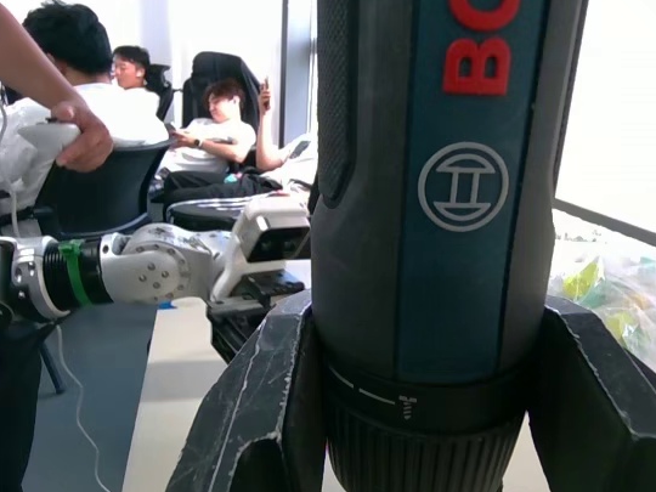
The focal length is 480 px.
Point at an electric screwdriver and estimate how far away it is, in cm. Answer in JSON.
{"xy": [448, 57], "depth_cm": 5.6}
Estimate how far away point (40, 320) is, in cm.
39.1
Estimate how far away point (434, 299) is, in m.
0.065
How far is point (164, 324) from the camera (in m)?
0.506
